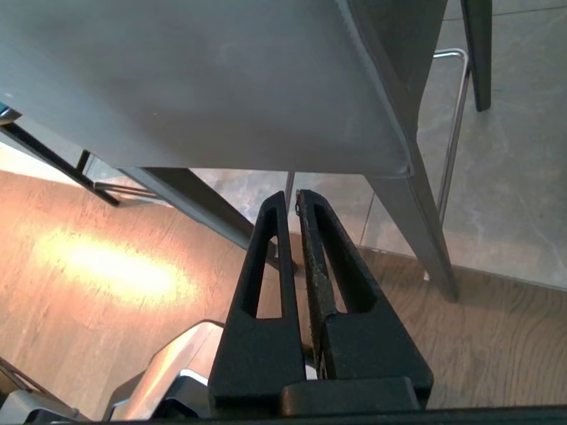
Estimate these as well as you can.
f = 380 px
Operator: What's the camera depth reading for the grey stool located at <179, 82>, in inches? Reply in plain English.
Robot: The estimated depth of the grey stool located at <179, 82> from the camera is 9.5 inches.
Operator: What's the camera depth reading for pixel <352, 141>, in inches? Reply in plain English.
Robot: The estimated depth of pixel <352, 141> from the camera is 10.4 inches.
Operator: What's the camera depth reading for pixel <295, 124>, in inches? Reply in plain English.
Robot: The estimated depth of pixel <295, 124> from the camera is 10.1 inches.
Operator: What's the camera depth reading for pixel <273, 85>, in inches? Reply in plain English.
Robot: The estimated depth of pixel <273, 85> from the camera is 8.7 inches.
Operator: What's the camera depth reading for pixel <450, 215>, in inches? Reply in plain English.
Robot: The estimated depth of pixel <450, 215> from the camera is 31.3 inches.
